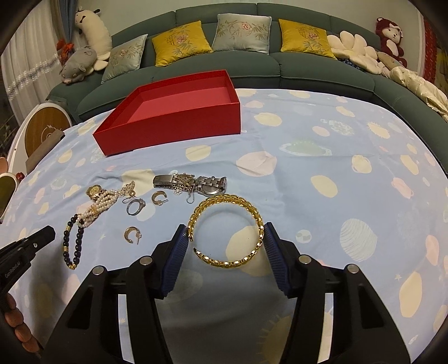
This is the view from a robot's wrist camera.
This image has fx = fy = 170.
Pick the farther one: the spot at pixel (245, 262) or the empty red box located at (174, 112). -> empty red box located at (174, 112)
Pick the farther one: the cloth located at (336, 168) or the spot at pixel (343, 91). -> spot at pixel (343, 91)
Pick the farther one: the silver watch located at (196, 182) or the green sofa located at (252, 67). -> green sofa
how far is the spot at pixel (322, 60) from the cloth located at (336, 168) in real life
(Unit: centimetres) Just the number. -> 103.1
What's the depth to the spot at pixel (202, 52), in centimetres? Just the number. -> 95.2
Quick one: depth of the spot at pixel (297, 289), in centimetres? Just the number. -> 6.1
